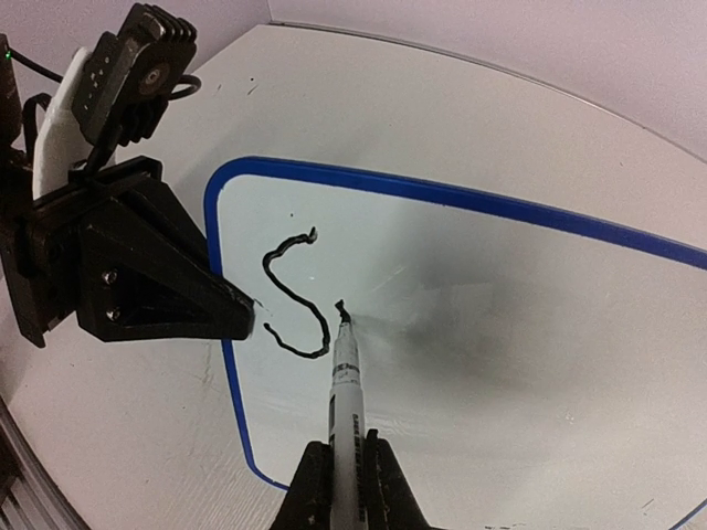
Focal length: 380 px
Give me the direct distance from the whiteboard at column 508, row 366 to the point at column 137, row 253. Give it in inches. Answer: Roughly 5.7 inches
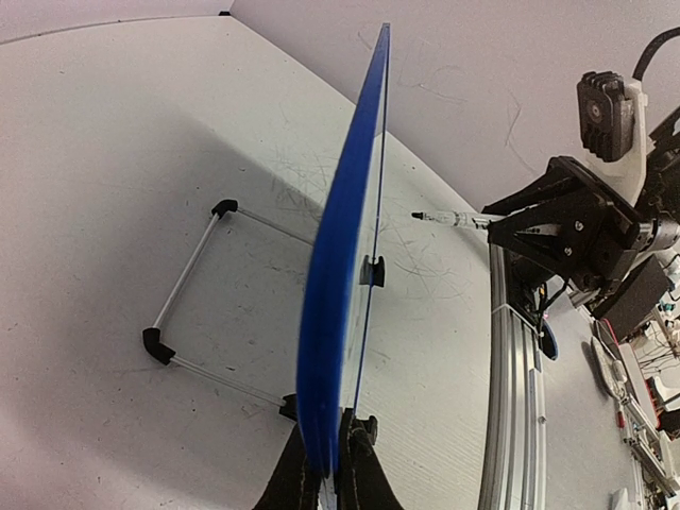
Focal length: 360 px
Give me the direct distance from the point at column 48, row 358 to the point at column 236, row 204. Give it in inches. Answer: Roughly 8.1 inches
